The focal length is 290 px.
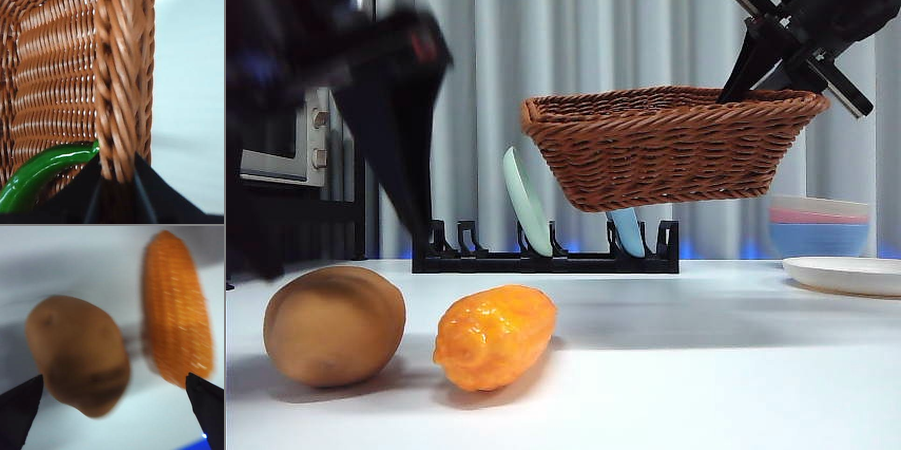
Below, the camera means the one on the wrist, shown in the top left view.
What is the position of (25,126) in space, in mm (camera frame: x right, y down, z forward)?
(-73, 12, 246)

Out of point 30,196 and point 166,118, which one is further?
point 166,118

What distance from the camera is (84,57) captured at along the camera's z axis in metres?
0.21

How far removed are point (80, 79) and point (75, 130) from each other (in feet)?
0.12

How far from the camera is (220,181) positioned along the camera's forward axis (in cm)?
27.3

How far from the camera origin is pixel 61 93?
0.22 meters

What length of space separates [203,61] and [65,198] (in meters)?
0.27

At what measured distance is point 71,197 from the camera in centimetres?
8.9

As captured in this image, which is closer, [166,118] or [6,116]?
[6,116]

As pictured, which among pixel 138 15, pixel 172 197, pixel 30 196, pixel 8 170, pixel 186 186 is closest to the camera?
pixel 172 197

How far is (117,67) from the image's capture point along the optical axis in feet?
0.35

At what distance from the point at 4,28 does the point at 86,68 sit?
103 millimetres

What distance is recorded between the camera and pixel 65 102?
217mm

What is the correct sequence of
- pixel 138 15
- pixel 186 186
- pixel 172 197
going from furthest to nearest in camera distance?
pixel 186 186, pixel 138 15, pixel 172 197

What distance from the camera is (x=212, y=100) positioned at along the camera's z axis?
299 millimetres

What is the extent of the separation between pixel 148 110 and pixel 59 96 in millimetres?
100

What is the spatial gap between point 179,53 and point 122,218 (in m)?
0.27

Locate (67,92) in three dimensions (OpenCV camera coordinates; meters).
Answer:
(-0.033, -0.014, 0.215)

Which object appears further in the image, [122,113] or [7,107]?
[7,107]

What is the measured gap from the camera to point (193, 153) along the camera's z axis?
0.29 m

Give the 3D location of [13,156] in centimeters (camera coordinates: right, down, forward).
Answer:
(-8.4, 3.8, 25.4)

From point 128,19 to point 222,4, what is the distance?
0.857ft

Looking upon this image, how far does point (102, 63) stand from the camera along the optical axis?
0.11 meters
